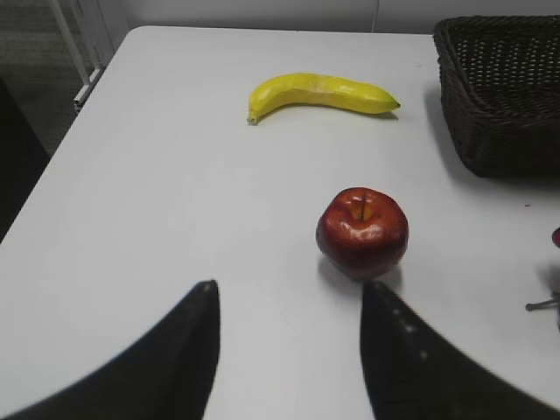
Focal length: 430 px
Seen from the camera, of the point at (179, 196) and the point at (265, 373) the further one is the point at (179, 196).
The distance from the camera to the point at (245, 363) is 12.9 inches.
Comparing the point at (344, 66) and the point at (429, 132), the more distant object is the point at (344, 66).
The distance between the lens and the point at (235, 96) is 21.2 inches.
